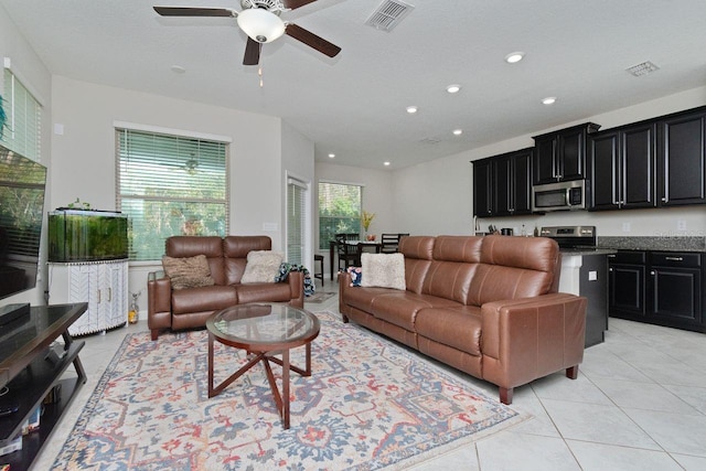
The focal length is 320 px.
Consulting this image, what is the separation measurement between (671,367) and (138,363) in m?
4.06

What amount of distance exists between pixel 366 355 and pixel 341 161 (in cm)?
522

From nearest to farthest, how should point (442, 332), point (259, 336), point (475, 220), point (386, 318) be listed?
point (259, 336), point (442, 332), point (386, 318), point (475, 220)

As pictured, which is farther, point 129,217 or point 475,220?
point 475,220

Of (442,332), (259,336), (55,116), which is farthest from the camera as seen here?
(55,116)

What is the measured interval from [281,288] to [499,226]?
13.4 feet

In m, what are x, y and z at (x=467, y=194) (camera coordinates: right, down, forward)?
(2.18, -0.78, 6.07)

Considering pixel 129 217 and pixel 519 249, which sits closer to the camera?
pixel 519 249

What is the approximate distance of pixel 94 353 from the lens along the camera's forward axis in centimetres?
266

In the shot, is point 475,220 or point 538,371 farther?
point 475,220

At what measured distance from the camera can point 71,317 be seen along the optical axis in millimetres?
1891

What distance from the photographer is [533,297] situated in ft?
6.94

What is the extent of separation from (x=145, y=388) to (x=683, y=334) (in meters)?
4.81

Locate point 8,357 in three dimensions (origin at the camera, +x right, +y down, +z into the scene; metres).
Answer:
(-1.38, 0.49, 1.27)

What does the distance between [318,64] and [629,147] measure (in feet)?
12.2

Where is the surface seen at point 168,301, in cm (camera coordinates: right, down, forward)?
(-176, 63, 303)

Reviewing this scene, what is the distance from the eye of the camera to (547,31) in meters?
2.50

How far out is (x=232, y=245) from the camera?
396cm

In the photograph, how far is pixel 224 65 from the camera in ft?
10.2

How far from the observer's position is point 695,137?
3.29 meters

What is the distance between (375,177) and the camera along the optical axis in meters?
7.90

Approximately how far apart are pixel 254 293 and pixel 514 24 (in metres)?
3.33

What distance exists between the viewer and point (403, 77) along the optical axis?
330 centimetres
